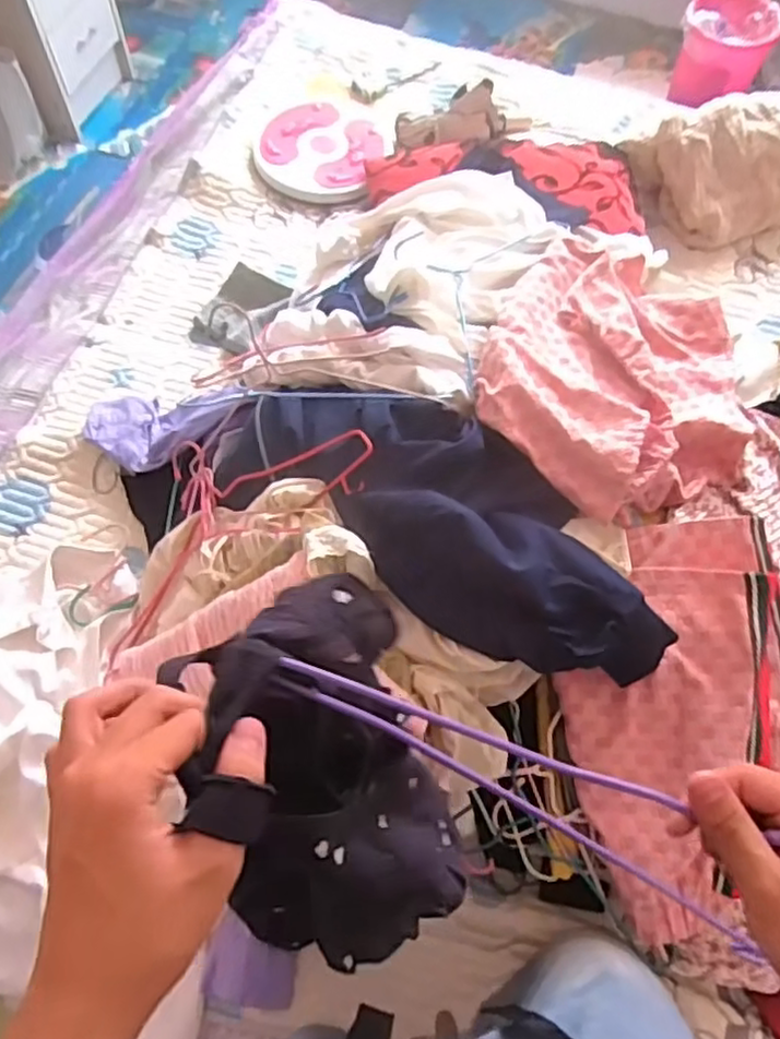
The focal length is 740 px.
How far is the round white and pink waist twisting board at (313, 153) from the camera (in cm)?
140.9
